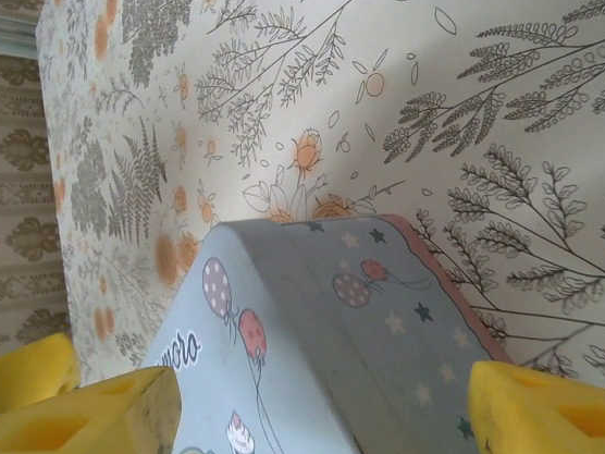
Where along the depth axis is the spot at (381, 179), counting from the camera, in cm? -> 16.9 cm.
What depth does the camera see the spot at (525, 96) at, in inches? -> 4.9 in.
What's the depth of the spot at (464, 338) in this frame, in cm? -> 12.8 cm.
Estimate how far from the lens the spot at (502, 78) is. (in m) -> 0.129 m.
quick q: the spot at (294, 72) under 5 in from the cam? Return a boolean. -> False
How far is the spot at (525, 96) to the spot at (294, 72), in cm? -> 11.2 cm.
